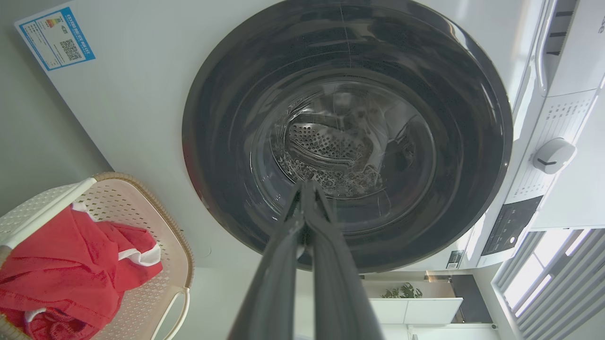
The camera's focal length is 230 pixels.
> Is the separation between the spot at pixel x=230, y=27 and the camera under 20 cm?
No.
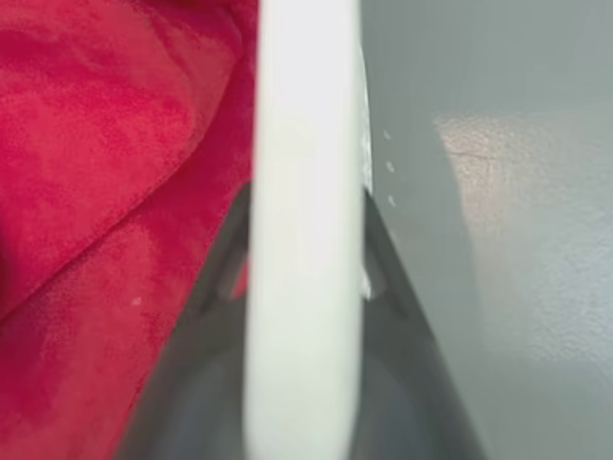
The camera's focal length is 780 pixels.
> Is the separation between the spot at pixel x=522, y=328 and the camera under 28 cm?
Yes.
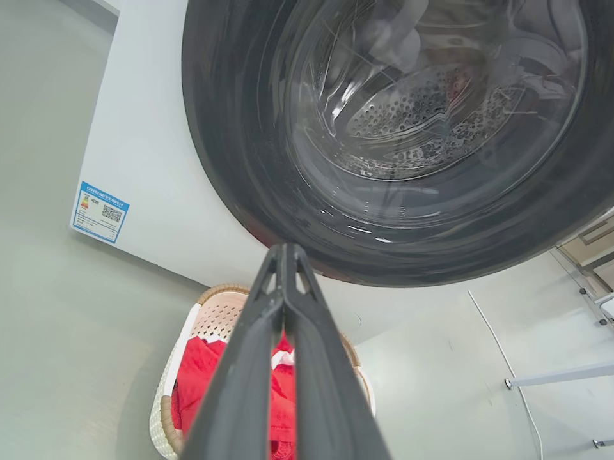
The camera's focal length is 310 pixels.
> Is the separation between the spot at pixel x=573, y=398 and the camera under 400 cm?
Yes.
